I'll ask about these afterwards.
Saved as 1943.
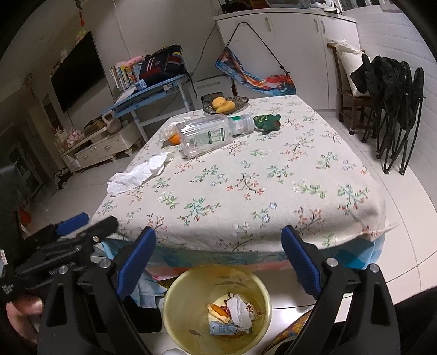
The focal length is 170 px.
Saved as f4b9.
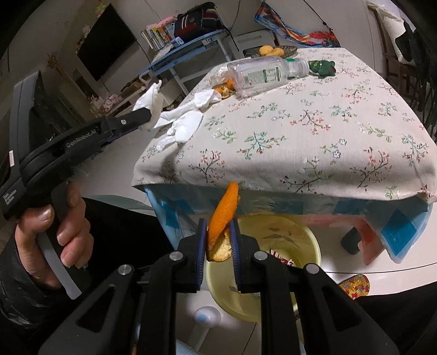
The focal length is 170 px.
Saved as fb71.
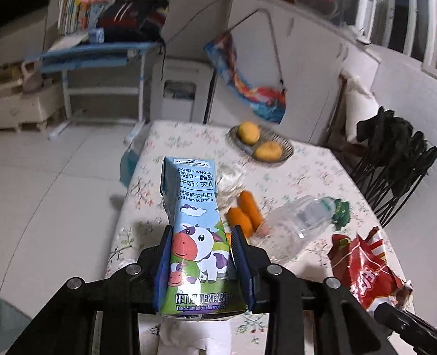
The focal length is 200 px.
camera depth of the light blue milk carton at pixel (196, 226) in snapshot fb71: 11.0cm
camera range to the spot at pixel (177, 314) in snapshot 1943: 28.7cm
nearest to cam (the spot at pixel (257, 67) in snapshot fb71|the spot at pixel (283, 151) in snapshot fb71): The spot at pixel (283, 151) in snapshot fb71
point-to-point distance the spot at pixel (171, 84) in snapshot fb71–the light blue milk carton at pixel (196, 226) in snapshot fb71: 118.9cm
